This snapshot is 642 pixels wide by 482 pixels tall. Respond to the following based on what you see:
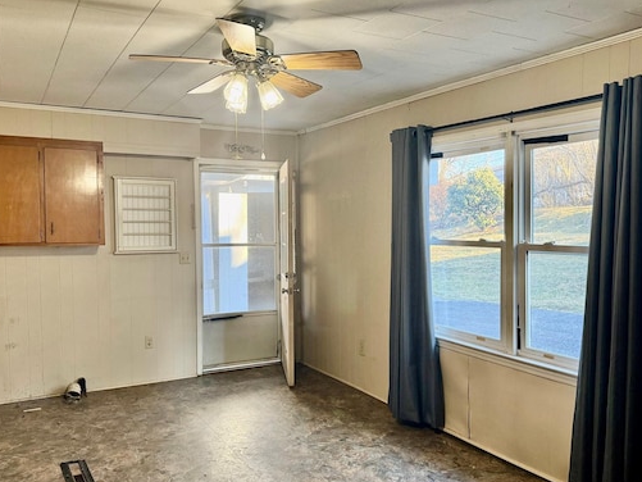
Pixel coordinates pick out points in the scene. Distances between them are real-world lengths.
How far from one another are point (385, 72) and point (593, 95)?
47.4 inches

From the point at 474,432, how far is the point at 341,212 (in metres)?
2.27

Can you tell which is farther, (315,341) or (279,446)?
(315,341)

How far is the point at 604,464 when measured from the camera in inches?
105

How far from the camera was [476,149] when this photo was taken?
145 inches

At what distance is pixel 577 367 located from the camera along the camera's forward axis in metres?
3.05

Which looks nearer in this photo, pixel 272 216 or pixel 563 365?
pixel 563 365

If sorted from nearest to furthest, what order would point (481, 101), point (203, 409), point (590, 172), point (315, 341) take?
point (590, 172)
point (481, 101)
point (203, 409)
point (315, 341)

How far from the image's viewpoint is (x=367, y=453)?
3.46m

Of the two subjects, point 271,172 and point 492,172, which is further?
point 271,172

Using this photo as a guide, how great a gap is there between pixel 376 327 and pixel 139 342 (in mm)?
2183

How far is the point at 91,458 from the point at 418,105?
132 inches

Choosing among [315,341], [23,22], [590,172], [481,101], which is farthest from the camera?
[315,341]

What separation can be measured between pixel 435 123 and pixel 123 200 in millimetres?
2779

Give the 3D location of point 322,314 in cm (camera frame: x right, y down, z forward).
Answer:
(1, 75, 539)

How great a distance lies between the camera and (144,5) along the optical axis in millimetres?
2297

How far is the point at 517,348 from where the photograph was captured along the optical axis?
3.41m

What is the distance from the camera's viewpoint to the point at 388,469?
3.23 m

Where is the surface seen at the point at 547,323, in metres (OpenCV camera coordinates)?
(1.36, 0.50, 3.26)

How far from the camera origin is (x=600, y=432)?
8.87ft

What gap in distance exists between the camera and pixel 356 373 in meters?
4.87

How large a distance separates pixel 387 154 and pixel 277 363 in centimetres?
258

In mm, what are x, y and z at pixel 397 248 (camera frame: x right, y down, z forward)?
(574, 54, 4040)
